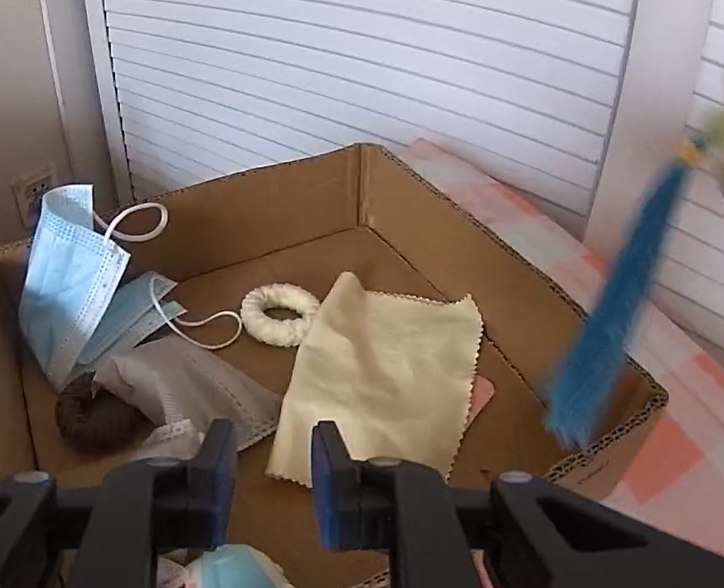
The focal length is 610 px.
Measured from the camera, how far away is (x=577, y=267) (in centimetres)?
40.6

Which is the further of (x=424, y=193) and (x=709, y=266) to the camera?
(x=709, y=266)

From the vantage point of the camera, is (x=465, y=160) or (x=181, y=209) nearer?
(x=181, y=209)

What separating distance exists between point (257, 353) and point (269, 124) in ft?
1.355

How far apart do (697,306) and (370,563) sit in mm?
324

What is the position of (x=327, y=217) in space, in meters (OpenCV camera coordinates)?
(-0.022, -0.050, 0.390)

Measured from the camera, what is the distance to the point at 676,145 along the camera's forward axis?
1.187ft

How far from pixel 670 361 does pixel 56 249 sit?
352 mm

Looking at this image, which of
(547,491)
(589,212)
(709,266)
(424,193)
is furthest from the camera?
(589,212)

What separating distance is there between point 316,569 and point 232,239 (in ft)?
0.680

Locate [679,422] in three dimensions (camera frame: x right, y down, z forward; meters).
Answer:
(0.181, 0.071, 0.302)

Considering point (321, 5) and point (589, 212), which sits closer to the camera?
point (589, 212)

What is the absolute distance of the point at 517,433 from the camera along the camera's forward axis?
11.01 inches

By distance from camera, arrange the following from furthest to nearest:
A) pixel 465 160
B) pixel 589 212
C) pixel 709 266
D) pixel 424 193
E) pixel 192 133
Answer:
pixel 192 133
pixel 465 160
pixel 589 212
pixel 709 266
pixel 424 193

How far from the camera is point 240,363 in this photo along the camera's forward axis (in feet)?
1.015

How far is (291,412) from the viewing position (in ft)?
0.857

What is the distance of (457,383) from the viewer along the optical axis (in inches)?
11.53

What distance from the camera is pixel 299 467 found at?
248 millimetres

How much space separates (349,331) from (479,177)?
239 millimetres

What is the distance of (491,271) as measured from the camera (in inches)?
12.01

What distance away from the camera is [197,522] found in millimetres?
94

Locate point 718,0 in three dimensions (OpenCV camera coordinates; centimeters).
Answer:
(22.8, -17.7, 29.4)

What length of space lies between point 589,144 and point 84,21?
72.8cm
